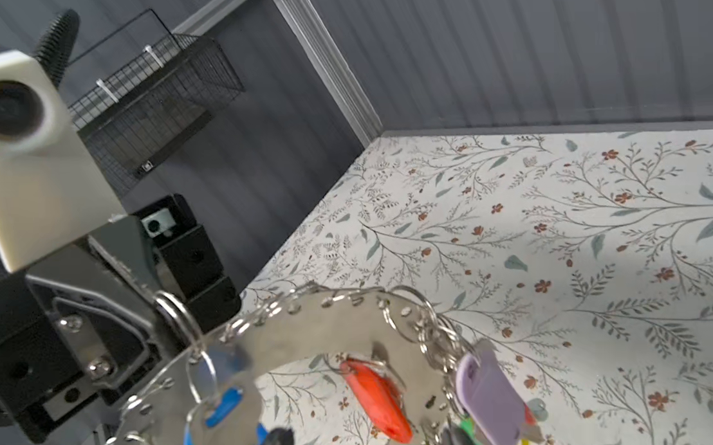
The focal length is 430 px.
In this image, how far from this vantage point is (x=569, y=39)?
543 mm

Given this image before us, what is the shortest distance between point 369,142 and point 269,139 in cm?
23.8

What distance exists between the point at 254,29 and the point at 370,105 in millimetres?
280

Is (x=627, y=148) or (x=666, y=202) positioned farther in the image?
(x=627, y=148)

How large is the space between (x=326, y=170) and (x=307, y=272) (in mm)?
298

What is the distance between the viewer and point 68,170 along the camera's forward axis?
0.626ft

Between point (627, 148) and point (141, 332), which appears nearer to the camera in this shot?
point (141, 332)

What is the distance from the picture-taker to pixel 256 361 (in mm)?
149

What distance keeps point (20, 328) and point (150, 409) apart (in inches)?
3.29

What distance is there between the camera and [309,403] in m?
0.525

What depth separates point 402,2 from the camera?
68.3cm

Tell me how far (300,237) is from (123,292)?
2.198 feet

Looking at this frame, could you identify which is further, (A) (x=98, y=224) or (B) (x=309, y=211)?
(B) (x=309, y=211)

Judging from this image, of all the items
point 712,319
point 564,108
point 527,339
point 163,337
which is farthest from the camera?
point 564,108

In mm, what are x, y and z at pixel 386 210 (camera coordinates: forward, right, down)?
(715, 49, -20)

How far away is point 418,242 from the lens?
2.015 feet

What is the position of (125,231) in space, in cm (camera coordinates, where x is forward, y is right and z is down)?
(18.7, -9.8, 0.3)

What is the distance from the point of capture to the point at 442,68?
72.8 centimetres

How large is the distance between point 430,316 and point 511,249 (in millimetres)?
390

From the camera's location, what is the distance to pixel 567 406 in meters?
0.361

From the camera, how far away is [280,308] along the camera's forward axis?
150 mm

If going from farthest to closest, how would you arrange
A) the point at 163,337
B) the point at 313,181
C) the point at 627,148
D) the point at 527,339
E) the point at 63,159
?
1. the point at 313,181
2. the point at 627,148
3. the point at 527,339
4. the point at 63,159
5. the point at 163,337

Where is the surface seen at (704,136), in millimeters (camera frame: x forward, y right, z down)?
(462, 382, -89)
